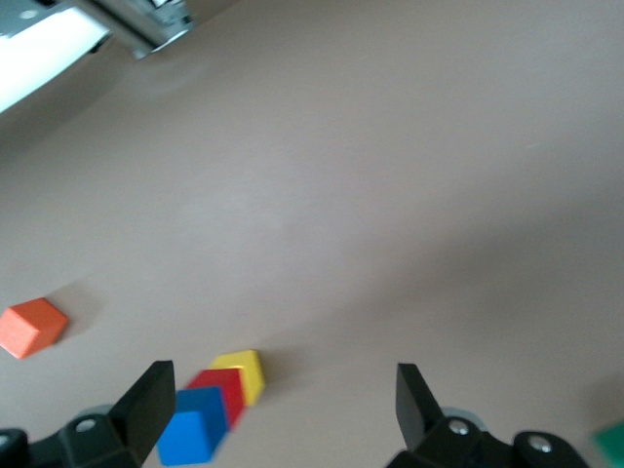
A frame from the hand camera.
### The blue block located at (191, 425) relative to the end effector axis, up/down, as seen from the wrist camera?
127 millimetres down

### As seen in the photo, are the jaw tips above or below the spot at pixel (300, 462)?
Above

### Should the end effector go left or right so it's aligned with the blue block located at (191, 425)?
Left

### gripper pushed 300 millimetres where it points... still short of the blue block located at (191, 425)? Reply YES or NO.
NO

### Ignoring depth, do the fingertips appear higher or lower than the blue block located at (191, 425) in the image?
Higher

